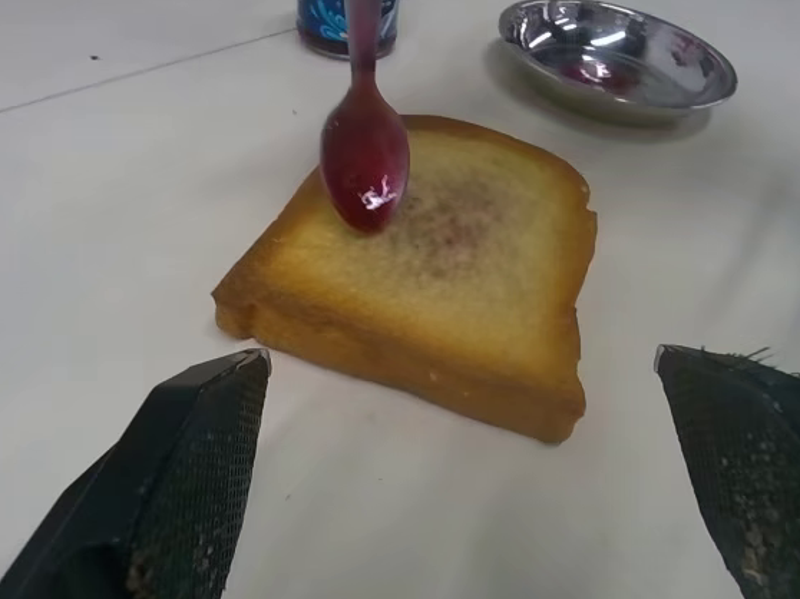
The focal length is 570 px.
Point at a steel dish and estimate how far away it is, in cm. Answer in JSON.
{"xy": [618, 62], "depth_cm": 36.3}
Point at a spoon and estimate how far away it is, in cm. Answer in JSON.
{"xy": [364, 156], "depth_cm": 17.2}
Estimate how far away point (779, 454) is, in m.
0.069
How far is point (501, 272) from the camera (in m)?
0.187
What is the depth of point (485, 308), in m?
0.173
